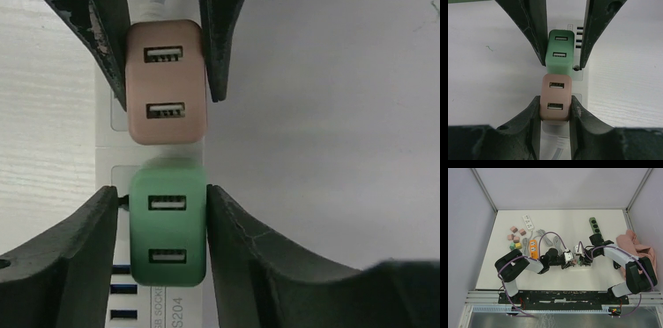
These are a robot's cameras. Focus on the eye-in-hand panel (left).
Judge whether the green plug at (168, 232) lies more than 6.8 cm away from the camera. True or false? True
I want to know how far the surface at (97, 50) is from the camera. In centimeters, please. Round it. About 11 cm
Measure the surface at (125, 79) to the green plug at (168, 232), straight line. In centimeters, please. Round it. About 5 cm
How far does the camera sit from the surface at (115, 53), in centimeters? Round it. About 11 cm
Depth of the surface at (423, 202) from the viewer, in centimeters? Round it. About 22 cm
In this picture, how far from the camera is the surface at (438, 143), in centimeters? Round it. About 22 cm
